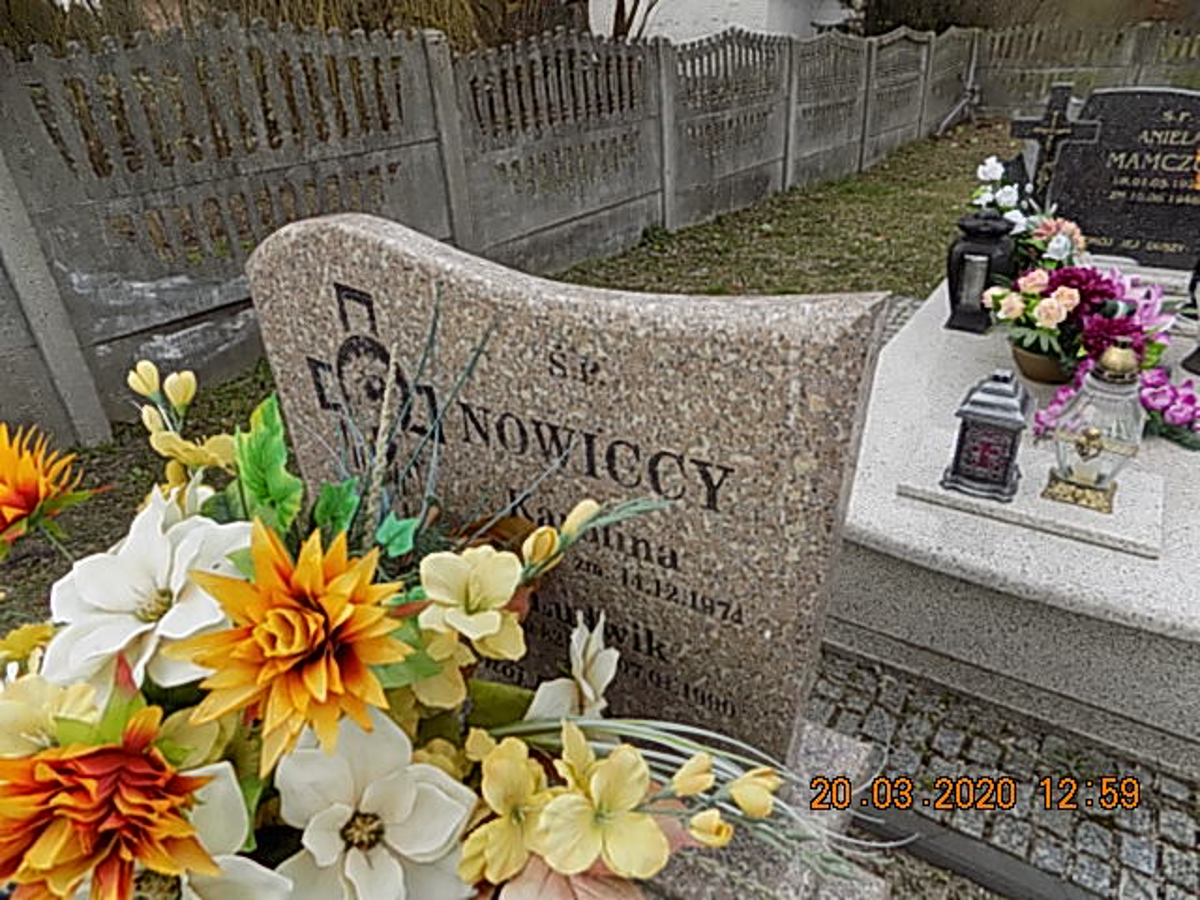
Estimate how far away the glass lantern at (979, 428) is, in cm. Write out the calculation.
Opposite edges: (1004, 370), (976, 498)
Physical size ≈ 25.2 cm
Size in pixels = √((1004 − 976)² + (498 − 370)²) = 131 px
Focal length ≈ 800 px
Distance from the camera = focal length × physical size ÷ size in pixels = 800 × 25.2 ÷ 131 = 153.9 cm
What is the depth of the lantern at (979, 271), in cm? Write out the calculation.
Opposite edges: (981, 210), (979, 334)
Physical size ≈ 38.4 cm
Size in pixels = √((981 − 979)² + (334 − 210)²) = 124 px
Distance from the camera = focal length × physical size ÷ size in pixels = 800 × 38.4 ÷ 124 = 247.7 cm
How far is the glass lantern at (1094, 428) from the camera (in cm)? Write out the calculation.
Opposite edges: (1119, 346), (1079, 506)
Physical size ≈ 30.1 cm
Size in pixels = √((1119 − 1079)² + (506 − 346)²) = 165 px
Distance from the camera = focal length × physical size ÷ size in pixels = 800 × 30.1 ÷ 165 = 145.9 cm
